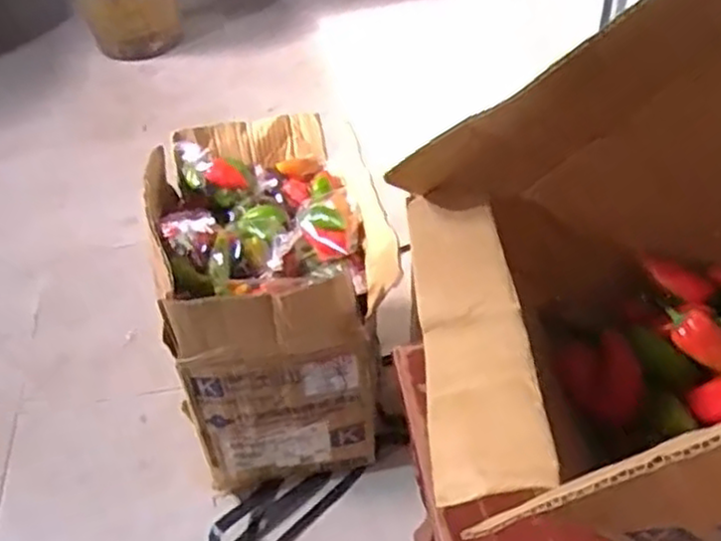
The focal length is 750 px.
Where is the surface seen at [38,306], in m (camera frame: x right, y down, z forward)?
(-0.649, 0.073, 1.515)

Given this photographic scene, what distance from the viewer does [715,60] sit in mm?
535

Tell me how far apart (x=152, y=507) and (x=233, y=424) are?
0.770ft

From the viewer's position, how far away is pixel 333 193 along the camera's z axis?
1.138 m

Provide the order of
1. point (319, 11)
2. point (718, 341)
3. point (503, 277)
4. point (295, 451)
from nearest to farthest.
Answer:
point (503, 277), point (718, 341), point (295, 451), point (319, 11)

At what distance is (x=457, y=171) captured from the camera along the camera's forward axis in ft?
1.819

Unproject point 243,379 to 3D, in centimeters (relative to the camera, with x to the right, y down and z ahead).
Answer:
(-15.8, 14.7, 101.3)

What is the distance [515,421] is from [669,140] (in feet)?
0.930

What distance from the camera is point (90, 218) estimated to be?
67.02 inches

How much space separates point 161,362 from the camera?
1420mm

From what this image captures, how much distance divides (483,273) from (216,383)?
1.930 feet

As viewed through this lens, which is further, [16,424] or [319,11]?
[319,11]

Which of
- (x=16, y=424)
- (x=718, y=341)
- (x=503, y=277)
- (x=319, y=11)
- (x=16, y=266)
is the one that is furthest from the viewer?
(x=319, y=11)

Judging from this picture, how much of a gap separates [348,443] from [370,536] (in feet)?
0.455

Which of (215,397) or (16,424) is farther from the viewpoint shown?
(16,424)

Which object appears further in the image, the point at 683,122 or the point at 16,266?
the point at 16,266

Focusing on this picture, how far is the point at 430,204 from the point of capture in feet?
1.870

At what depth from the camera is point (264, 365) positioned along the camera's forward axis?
997mm

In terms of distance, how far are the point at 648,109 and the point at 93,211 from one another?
1419 mm

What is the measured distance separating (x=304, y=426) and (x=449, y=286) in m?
0.618

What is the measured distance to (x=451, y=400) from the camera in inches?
18.67

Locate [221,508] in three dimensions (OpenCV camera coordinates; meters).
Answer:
(-0.216, 0.369, 1.167)

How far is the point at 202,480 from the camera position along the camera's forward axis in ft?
3.930
